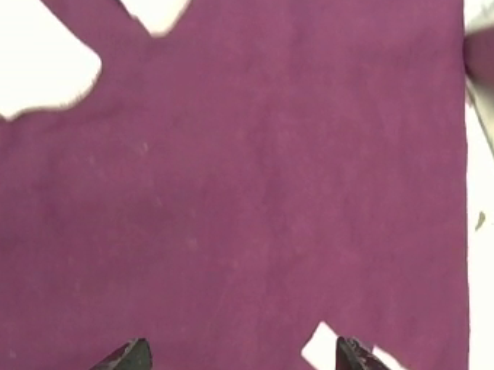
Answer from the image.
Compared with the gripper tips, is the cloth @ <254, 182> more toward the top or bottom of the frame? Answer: Top.
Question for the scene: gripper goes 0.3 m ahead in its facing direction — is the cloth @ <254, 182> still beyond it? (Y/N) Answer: N.
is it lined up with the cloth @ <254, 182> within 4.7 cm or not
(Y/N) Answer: N.
